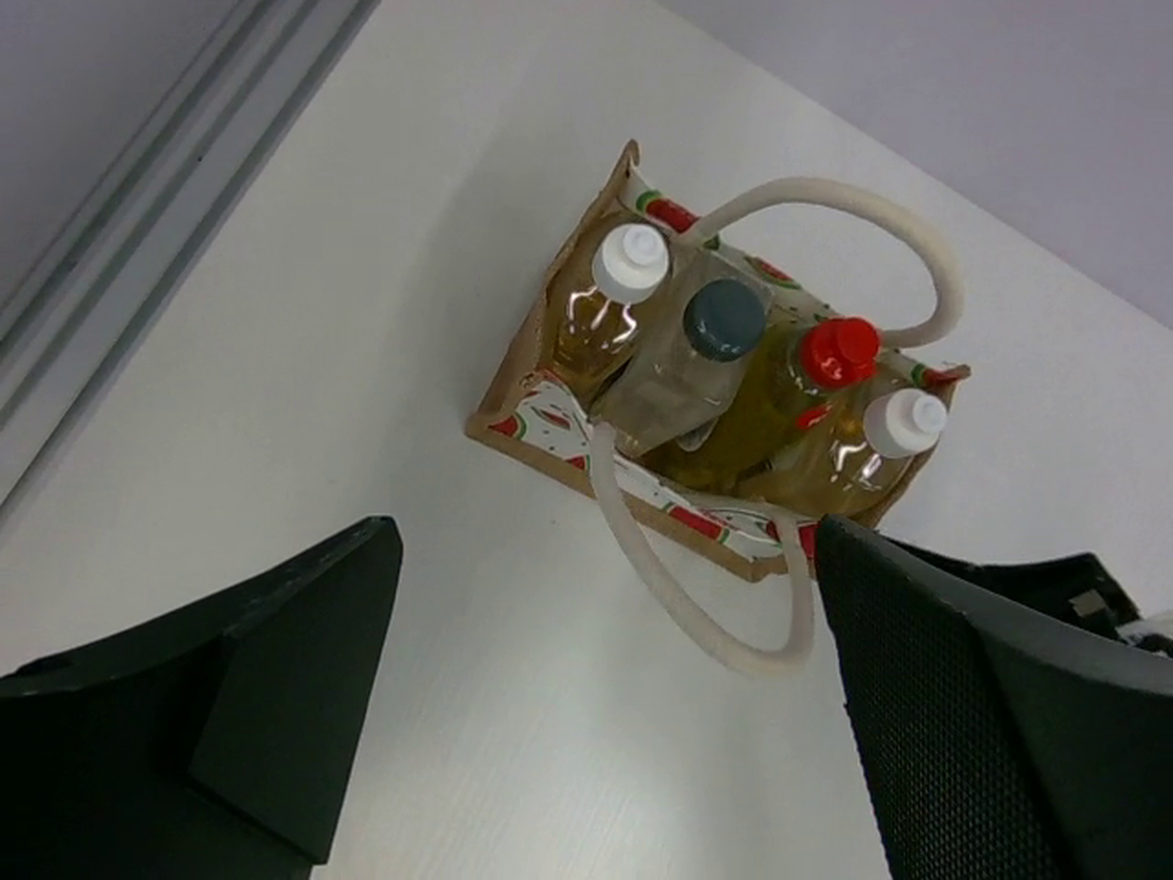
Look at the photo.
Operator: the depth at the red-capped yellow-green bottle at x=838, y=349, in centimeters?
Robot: 30.0 cm
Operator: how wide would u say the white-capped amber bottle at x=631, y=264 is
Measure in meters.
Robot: 0.048 m
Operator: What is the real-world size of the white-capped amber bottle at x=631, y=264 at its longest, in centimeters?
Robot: 8.1 cm
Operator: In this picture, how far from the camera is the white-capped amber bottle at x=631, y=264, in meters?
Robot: 0.302 m
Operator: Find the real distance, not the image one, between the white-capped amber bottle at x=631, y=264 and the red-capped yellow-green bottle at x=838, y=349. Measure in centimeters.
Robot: 9.4 cm
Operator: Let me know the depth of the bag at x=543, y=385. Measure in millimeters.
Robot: 339 mm
